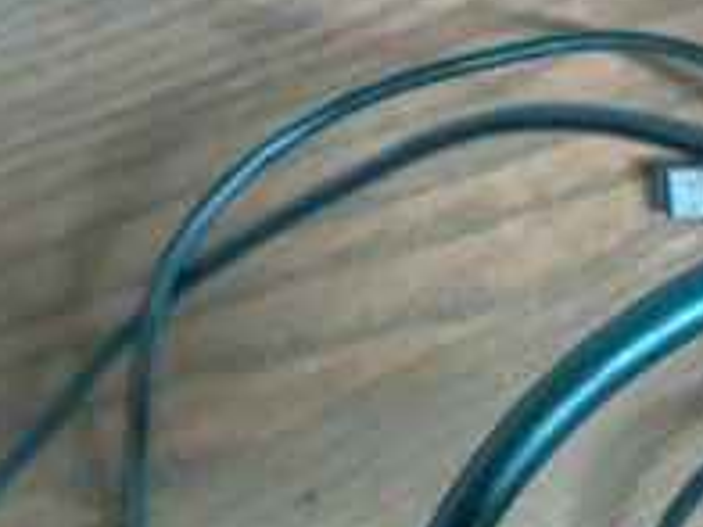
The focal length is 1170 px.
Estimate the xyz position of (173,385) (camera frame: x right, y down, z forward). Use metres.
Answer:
(-0.040, 0.028, 0.265)

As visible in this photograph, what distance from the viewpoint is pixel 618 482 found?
0.266 meters

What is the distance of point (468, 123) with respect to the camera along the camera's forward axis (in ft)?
0.964

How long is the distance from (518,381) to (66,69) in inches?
5.27

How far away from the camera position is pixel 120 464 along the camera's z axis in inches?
10.14

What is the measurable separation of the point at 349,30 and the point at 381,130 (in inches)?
1.16

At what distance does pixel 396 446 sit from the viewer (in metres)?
0.264

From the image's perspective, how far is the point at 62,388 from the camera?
0.860 ft

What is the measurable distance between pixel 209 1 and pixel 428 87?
0.060 m

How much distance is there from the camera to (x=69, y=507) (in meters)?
0.253

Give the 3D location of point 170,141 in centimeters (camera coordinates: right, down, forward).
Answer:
(-4.4, -3.0, 28.5)

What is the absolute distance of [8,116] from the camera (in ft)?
0.932

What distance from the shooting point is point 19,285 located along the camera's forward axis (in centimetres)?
27.0

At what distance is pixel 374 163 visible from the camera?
0.944 ft

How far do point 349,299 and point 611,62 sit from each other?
9.6 centimetres

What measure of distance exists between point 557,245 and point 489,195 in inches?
0.82

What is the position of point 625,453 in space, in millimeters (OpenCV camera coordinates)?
(64, 44, 268)

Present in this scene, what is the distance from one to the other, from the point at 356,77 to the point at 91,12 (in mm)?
69
